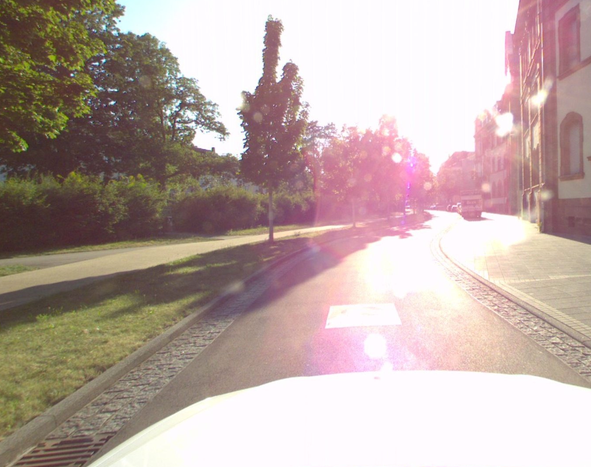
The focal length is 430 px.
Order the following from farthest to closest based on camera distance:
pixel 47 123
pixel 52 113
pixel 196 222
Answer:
pixel 196 222
pixel 52 113
pixel 47 123

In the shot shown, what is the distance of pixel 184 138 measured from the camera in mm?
60546

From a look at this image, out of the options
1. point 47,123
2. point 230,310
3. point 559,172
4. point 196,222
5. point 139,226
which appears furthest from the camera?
point 196,222

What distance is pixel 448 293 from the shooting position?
23.0 feet

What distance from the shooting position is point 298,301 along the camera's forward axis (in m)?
7.19

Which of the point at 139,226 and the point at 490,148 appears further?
the point at 490,148

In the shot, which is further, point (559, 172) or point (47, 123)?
point (559, 172)

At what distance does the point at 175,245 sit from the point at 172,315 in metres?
11.4

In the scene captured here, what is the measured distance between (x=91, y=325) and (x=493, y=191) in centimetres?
7091

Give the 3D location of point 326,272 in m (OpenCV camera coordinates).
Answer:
(0.81, 0.89, 10.17)

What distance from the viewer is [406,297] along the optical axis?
22.3 ft

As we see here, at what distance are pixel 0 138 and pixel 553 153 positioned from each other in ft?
59.1

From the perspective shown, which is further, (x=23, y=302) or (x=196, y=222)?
(x=196, y=222)

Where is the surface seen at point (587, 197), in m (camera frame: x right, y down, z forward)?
(11.19, -1.32, 14.25)

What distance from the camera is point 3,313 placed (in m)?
7.17

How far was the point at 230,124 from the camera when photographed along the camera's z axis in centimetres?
5976

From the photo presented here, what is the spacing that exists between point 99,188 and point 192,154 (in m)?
36.4

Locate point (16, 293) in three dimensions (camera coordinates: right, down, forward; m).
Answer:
(-4.48, 0.96, 8.68)

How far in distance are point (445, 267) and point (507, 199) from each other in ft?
172

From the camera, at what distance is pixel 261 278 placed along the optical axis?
32.6 ft

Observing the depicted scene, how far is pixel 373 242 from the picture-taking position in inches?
668

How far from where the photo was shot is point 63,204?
18217mm

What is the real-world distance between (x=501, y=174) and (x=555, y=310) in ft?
209
